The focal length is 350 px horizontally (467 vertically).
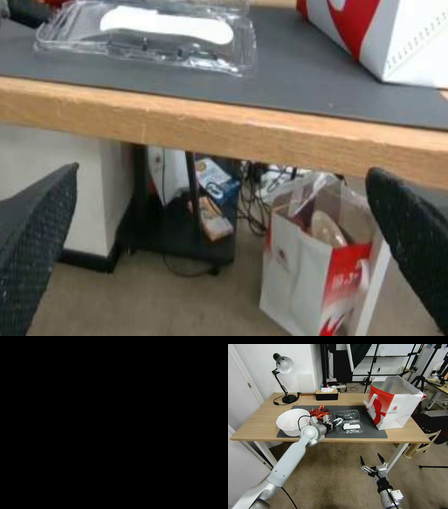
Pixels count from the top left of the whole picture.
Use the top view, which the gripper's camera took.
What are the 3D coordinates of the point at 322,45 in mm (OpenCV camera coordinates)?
(114, -107, 414)

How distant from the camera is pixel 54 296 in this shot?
1.136 metres

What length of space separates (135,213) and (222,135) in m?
1.138

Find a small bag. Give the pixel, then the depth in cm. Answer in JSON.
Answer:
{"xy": [320, 272], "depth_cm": 97.6}

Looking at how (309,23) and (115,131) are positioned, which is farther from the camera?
(309,23)

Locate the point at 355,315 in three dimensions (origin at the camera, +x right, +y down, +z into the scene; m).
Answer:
(0.387, 0.328, 1.068)

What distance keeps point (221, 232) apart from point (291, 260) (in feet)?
1.021

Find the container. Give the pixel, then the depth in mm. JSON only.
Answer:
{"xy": [154, 14], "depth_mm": 342}

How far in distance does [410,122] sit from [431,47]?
8.9 centimetres

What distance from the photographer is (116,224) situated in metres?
1.237

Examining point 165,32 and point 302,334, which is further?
point 302,334

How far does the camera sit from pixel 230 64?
0.305 metres

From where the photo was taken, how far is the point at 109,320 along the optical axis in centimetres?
110.7

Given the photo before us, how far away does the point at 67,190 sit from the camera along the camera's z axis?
100 mm

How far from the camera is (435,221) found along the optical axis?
9.5 cm

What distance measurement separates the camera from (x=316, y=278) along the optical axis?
989 millimetres

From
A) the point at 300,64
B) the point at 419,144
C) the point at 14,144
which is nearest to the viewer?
the point at 419,144

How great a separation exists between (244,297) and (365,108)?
3.325ft

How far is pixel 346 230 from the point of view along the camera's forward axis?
113.6cm
